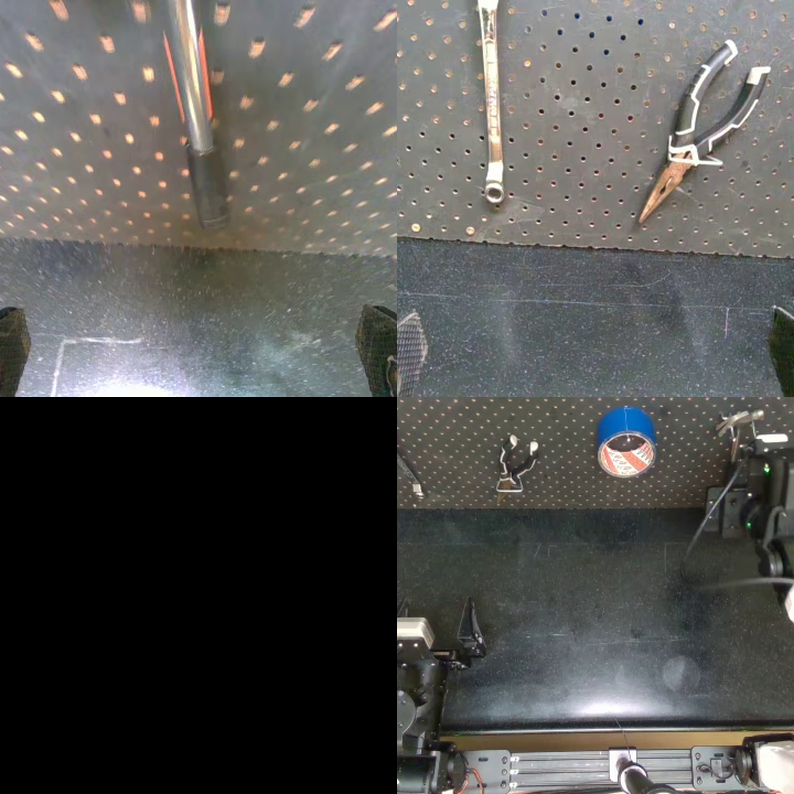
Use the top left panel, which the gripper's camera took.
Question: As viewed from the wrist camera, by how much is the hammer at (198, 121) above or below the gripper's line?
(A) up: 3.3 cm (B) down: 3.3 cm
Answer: A

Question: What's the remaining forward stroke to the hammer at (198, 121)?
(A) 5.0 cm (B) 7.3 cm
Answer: B

